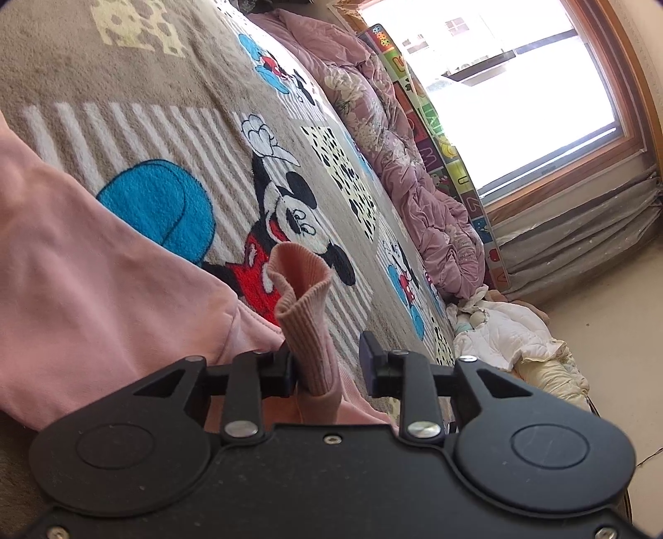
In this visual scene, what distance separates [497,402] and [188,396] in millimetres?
80

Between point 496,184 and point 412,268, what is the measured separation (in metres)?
1.102

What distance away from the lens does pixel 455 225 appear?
1463 mm

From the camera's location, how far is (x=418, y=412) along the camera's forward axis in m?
0.066

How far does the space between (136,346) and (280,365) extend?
68 millimetres

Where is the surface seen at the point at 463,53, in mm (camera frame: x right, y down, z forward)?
(725, -1192, 1308)

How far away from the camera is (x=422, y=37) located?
129.9 centimetres

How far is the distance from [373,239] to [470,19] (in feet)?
5.316

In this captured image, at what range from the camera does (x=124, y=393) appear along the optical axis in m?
0.064

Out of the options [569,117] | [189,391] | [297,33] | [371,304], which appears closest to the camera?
[189,391]

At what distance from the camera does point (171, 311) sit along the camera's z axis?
13.4 centimetres

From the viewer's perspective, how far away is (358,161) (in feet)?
3.050

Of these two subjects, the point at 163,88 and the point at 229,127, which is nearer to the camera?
the point at 163,88

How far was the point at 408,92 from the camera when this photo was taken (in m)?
1.373

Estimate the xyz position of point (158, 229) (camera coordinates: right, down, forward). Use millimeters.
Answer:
(-99, -21, 155)

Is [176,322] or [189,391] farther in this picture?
[176,322]

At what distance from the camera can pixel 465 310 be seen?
1.335m

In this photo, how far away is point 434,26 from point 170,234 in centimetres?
183.8

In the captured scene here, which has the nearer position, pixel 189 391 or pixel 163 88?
pixel 189 391

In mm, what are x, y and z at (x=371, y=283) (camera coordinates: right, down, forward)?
(59, 25, 472)

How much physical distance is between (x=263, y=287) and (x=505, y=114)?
1.825 meters

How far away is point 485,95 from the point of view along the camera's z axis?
139.8cm

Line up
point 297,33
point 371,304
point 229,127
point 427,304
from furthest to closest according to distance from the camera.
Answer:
point 297,33 > point 427,304 > point 371,304 > point 229,127
